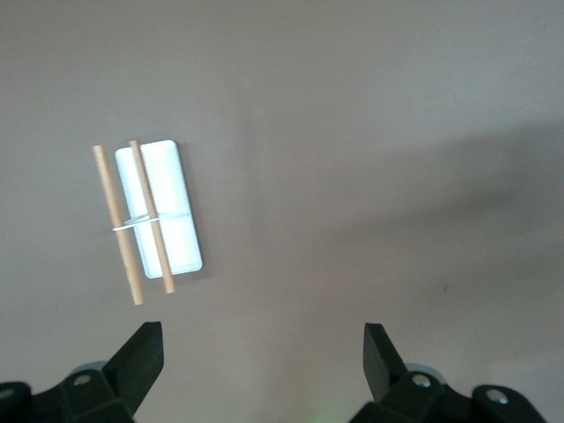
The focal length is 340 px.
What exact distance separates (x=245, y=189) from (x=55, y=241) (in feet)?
1.21

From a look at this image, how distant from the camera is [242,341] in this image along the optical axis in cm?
66.4

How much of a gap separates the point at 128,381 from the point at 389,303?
606 millimetres

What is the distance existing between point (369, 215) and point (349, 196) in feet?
0.17

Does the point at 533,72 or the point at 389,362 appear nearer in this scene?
the point at 389,362

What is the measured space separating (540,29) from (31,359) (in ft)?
3.66

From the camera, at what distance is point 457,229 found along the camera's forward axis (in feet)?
2.09

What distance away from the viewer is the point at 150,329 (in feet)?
0.46

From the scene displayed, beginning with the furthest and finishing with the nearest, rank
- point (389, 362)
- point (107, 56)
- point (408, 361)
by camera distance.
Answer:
1. point (408, 361)
2. point (107, 56)
3. point (389, 362)

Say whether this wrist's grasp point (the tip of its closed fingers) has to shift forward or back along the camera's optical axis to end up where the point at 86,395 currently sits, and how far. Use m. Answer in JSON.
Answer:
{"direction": "back", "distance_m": 0.067}

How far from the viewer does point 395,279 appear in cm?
65.0

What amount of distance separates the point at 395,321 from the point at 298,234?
25.6 centimetres

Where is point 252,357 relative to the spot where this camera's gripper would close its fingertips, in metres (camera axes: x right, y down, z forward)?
(-0.053, 0.217, 0.505)

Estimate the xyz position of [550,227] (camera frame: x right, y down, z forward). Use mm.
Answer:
(501, 24, 638)

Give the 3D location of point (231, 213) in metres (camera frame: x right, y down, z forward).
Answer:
(-0.098, -0.003, 0.626)

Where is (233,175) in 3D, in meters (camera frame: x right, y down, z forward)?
(-0.091, -0.071, 0.616)

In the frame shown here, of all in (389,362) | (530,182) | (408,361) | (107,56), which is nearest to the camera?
(389,362)

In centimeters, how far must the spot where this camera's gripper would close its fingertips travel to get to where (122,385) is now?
6.7

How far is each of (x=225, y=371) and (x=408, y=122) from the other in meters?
0.59

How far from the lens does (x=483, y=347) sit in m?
0.67

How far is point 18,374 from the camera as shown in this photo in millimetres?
666

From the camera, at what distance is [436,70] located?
1.947 feet

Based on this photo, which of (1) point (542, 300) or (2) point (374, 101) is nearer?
(2) point (374, 101)

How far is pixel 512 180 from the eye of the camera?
2.047ft

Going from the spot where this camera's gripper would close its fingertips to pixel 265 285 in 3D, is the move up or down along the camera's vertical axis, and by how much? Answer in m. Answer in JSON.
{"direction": "down", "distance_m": 0.072}

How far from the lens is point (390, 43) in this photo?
0.59m

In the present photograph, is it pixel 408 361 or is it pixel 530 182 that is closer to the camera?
pixel 530 182
